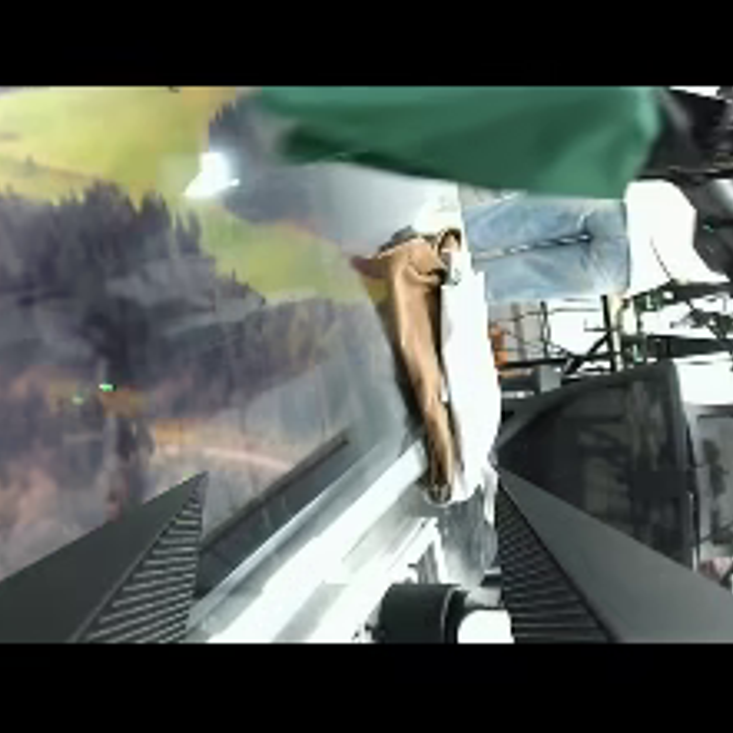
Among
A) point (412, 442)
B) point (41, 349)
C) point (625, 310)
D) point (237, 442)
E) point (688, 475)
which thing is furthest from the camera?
point (625, 310)

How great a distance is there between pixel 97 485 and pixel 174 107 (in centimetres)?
29.8

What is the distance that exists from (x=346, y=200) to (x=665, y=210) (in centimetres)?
147.6

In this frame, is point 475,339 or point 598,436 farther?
point 598,436

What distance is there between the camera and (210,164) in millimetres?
652

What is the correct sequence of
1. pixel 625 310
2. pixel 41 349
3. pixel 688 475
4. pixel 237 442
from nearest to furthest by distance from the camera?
pixel 41 349 < pixel 237 442 < pixel 688 475 < pixel 625 310

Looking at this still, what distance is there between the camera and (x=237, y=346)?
0.67 meters

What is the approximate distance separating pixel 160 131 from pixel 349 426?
377mm

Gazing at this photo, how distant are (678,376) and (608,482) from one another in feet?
0.90

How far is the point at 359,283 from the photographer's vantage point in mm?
897

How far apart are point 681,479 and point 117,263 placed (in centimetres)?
142.6

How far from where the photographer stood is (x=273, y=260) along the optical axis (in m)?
0.73

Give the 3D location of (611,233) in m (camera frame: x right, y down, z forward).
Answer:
(0.670, -0.363, 2.200)

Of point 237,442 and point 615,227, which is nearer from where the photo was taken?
point 237,442

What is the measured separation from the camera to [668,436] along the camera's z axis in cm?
170.0

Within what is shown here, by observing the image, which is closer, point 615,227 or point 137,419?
point 137,419

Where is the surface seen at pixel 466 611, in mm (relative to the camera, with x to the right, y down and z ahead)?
(99, 244, 789)

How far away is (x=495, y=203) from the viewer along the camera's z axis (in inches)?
89.03

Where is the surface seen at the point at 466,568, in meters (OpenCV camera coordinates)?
(0.145, 0.296, 1.166)

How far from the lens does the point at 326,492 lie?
2.619 ft

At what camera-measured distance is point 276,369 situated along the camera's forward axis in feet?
2.38

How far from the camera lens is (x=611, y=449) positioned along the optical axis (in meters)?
1.77

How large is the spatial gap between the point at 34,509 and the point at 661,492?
148.9 centimetres
